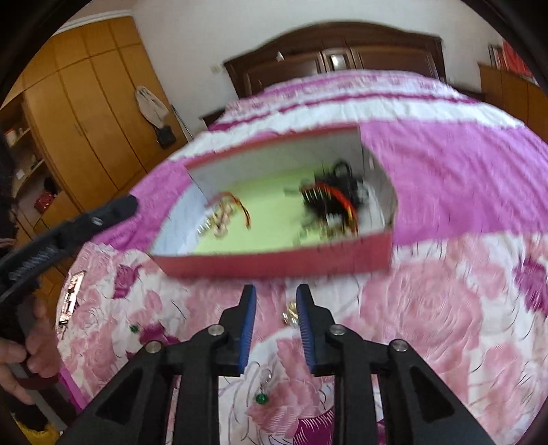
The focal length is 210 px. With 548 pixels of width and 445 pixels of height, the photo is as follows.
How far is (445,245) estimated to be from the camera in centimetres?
15.5

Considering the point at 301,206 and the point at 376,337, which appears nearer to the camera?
the point at 376,337

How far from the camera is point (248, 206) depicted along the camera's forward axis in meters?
0.302

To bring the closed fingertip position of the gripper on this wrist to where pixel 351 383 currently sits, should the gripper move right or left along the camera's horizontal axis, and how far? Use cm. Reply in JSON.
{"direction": "right", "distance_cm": 2.2}

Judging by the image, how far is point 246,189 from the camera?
324mm

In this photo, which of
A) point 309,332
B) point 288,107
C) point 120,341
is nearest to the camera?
point 309,332

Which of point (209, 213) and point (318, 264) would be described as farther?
point (209, 213)

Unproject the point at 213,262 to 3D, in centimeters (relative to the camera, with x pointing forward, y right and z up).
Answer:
(19.5, -5.9, -2.3)

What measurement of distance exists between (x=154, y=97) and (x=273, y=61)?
1.309 metres

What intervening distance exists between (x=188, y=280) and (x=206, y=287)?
3.3cm

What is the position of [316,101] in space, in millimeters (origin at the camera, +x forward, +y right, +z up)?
(732, 175, 573)

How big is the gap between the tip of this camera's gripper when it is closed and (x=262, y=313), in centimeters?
6.5

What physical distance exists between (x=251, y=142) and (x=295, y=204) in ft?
0.340

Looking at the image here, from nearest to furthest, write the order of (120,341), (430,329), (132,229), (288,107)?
1. (430,329)
2. (120,341)
3. (132,229)
4. (288,107)

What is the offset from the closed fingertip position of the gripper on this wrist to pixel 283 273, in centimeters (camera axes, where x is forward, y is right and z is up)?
(6.2, 0.7, 0.4)

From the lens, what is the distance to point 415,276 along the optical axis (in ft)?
0.498

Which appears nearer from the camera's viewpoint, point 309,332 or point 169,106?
point 309,332

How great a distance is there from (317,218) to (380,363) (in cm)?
19.4

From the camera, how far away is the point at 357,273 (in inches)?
6.97

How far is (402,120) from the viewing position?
0.394 metres

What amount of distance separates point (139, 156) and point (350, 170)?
2166 mm

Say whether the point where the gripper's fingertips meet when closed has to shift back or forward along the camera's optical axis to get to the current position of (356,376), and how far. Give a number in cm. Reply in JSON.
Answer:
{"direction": "back", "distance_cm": 7.9}

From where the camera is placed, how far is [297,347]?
5.93 inches

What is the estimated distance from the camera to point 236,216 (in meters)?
0.296

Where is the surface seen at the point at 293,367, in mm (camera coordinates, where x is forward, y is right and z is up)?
(139, 14, -99)

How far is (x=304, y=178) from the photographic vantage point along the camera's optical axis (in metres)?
0.289

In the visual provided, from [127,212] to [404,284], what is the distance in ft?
0.740
